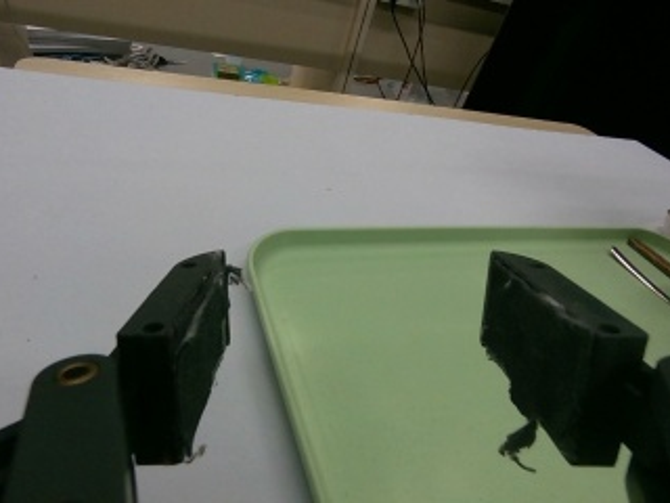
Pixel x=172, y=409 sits 68 millimeters from the camera.
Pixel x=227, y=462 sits 169 millimeters from the camera.
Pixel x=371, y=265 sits 281 millimeters from the camera.
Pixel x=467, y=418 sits 209 millimeters from the camera.
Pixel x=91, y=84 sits 395 millimeters from the camera.
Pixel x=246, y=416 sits 186 millimeters from the camera.
